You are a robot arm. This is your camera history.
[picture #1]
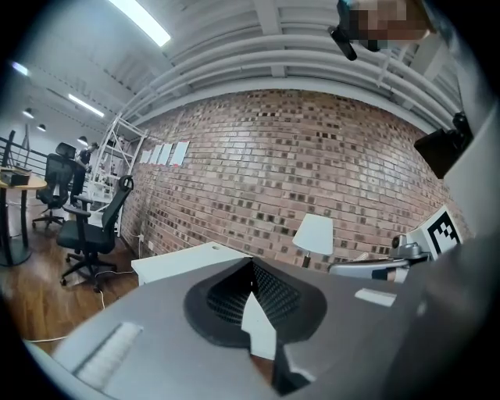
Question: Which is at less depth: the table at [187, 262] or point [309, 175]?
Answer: Going with the table at [187, 262].

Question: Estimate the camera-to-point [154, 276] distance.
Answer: 30.1 cm or so.

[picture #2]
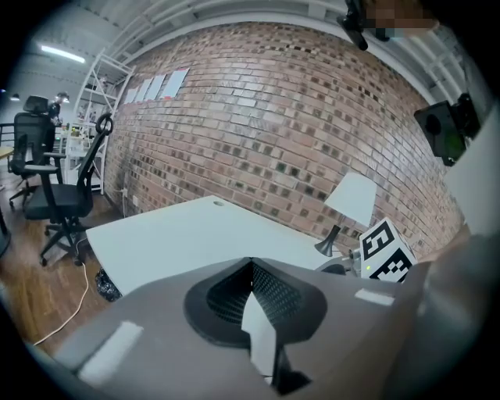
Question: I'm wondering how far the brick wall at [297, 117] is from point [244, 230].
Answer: Best guess: 62.9 cm.

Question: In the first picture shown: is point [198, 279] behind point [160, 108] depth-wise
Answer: No.

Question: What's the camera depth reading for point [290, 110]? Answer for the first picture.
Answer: Somewhere near 88.5 cm.

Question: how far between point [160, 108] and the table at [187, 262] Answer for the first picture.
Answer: Approximately 284.8 cm.

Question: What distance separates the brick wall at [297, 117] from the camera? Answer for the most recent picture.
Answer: Approximately 53.2 cm.

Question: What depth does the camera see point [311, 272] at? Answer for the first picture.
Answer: 7.0 cm or so.

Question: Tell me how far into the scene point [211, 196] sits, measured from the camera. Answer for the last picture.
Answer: About 65.2 cm from the camera.

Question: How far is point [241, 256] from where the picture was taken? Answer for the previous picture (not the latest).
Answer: Approximately 73.3 cm.

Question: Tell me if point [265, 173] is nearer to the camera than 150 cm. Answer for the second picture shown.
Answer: Yes.

